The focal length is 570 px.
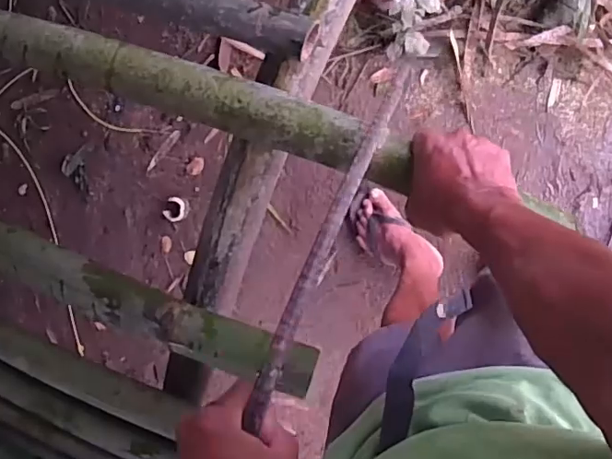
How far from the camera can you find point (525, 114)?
3.579ft

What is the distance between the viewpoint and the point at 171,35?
119.0cm

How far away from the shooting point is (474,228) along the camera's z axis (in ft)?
1.36

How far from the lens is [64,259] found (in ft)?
2.04

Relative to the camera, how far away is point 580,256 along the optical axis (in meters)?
0.30

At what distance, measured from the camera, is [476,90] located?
42.97 inches

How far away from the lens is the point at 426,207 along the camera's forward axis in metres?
0.47

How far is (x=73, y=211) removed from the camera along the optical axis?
1.28 metres
